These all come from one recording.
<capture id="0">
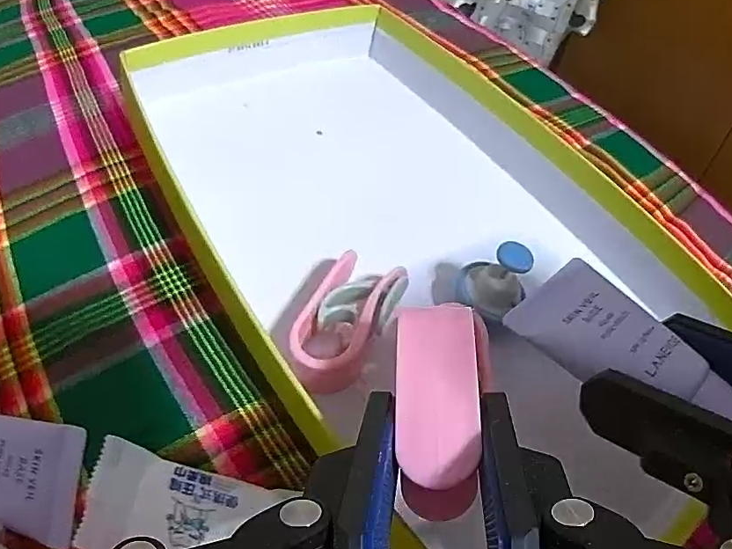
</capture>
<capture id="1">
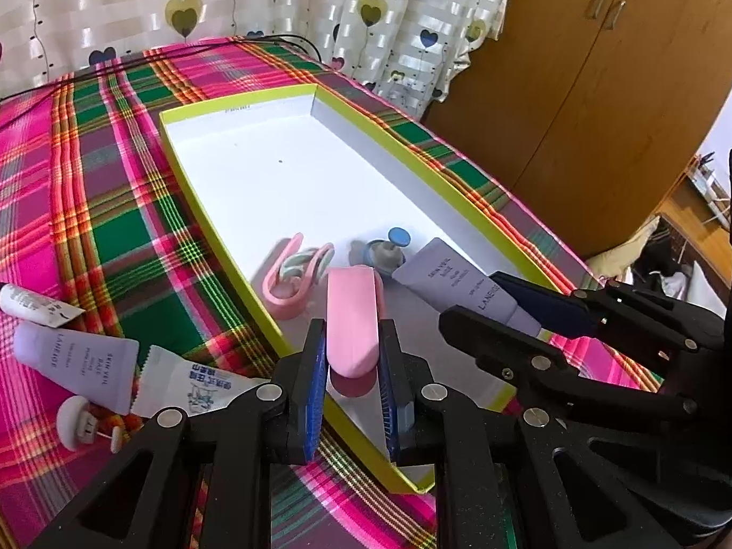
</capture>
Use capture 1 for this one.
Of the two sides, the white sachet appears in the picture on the left.
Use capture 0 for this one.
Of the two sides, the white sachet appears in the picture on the left.
